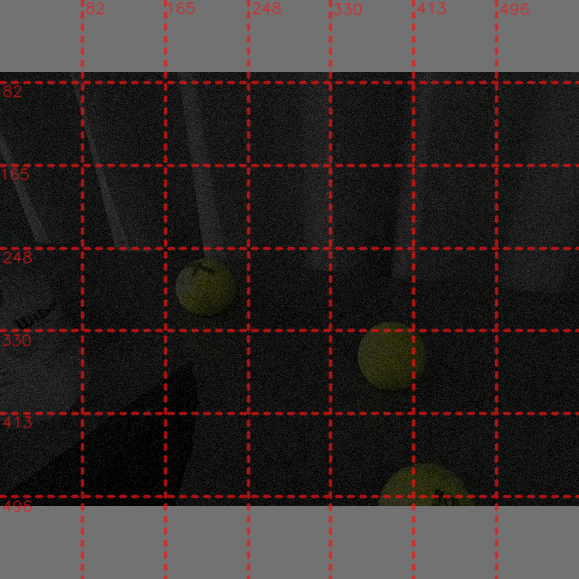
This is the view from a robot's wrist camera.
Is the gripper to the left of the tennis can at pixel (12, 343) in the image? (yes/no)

No.

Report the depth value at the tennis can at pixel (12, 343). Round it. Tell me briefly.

In this image, the depth of the tennis can at pixel (12, 343) is roughly 0.32 m.

